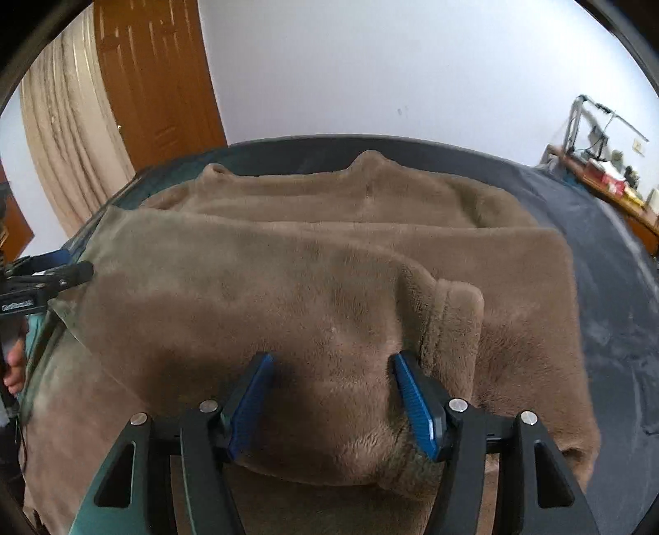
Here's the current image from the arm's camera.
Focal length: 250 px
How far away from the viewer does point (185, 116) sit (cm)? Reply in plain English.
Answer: The depth is 117.3 centimeters.
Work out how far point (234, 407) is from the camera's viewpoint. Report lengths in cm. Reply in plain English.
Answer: It's roughly 7.1 centimeters from the lens.
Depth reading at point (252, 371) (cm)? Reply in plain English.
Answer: Roughly 9.2 centimeters from the viewpoint.
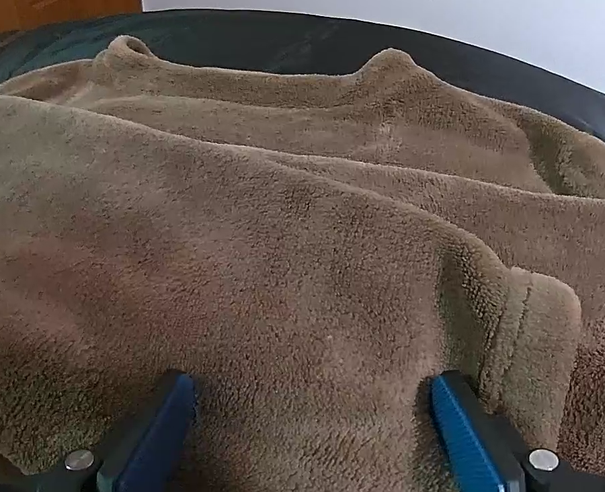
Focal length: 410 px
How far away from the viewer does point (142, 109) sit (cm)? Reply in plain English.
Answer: The depth is 22.7 centimeters.
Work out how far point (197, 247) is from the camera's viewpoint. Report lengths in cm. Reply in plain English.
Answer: It's roughly 13.6 centimeters from the lens.
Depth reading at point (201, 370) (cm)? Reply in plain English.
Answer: Roughly 11.1 centimeters from the viewpoint.
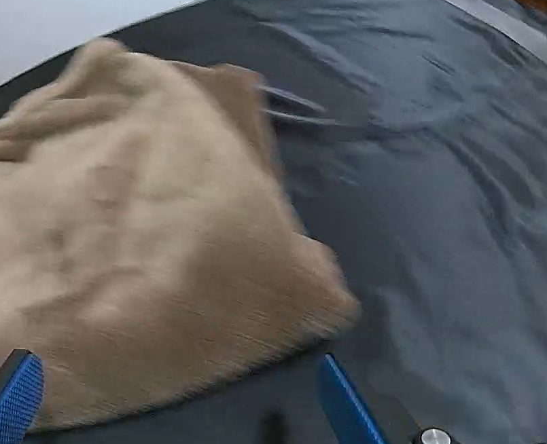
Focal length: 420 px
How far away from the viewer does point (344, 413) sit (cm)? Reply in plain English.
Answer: The depth is 9.4 centimeters.
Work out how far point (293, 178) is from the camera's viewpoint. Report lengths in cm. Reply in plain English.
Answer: It's roughly 25.0 centimeters from the lens.
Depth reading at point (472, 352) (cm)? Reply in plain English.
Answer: Roughly 16.6 centimeters from the viewpoint.
